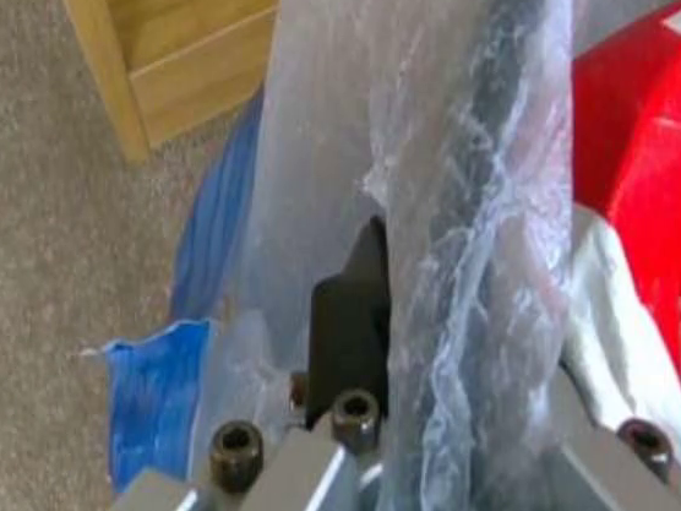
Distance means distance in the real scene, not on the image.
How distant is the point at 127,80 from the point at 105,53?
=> 2.7 cm
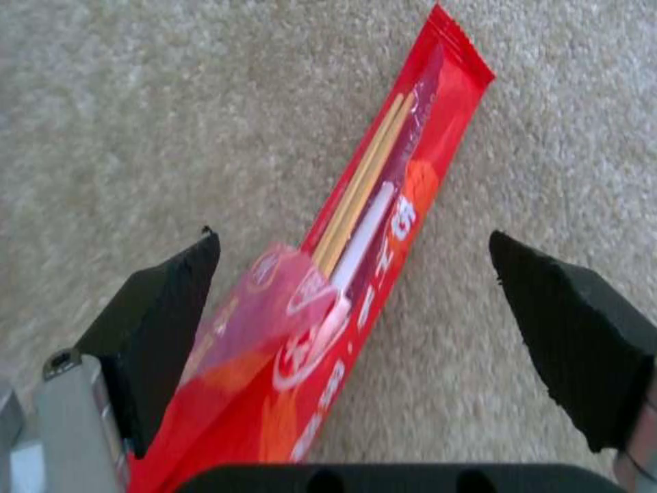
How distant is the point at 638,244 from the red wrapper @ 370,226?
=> 15.2 cm
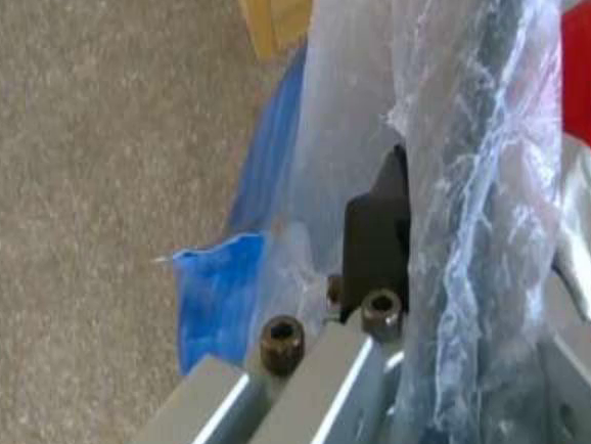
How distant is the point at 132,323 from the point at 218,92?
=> 13.9 cm
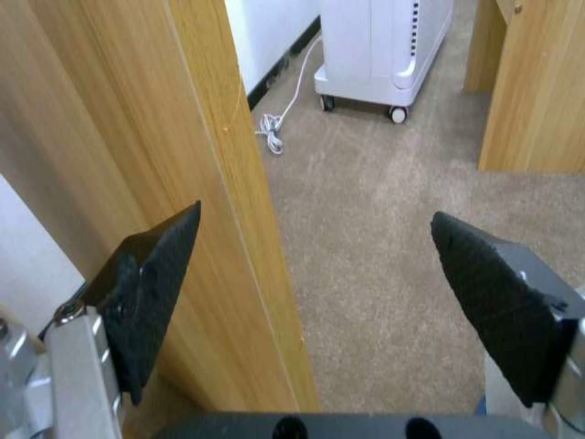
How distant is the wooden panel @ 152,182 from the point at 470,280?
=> 14.9 cm
